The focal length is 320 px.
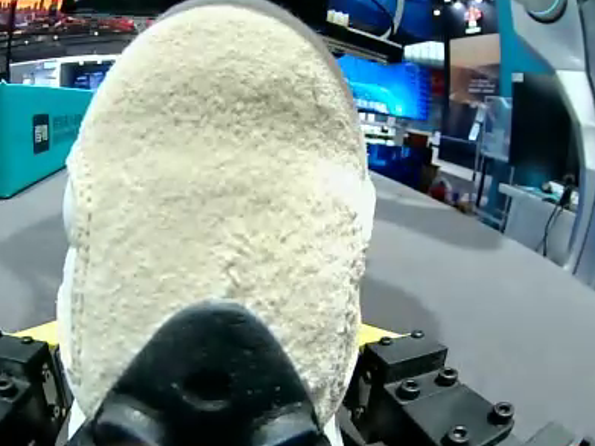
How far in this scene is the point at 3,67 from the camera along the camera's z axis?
3086 mm

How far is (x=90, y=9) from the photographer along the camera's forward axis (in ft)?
0.267

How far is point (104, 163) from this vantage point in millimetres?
50

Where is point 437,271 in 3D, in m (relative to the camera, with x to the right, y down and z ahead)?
(0.116, 0.040, 0.244)

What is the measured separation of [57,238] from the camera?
8.04 inches

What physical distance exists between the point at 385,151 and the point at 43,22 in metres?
5.370

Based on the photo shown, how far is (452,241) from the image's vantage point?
31.8 cm

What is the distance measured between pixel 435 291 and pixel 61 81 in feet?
18.457

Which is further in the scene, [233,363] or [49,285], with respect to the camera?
[49,285]

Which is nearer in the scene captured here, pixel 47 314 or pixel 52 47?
pixel 47 314

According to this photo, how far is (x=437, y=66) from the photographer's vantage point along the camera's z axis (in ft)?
12.421

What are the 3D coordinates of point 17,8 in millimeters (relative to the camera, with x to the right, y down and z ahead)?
(-4252, -3524, 2786)

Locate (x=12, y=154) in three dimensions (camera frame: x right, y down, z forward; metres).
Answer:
(-0.326, -0.079, 0.260)

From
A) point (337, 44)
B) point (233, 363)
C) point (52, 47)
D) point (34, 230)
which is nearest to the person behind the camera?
point (233, 363)

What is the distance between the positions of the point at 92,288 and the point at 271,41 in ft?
0.196

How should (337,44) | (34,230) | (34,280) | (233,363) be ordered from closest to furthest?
1. (233,363)
2. (337,44)
3. (34,280)
4. (34,230)

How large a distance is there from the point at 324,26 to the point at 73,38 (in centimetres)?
565.7

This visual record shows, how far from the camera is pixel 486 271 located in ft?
0.824

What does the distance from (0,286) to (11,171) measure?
0.226 meters

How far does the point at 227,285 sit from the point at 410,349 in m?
0.053

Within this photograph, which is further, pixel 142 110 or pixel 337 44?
pixel 337 44

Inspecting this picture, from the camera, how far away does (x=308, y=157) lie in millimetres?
60

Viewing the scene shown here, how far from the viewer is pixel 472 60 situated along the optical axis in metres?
3.714
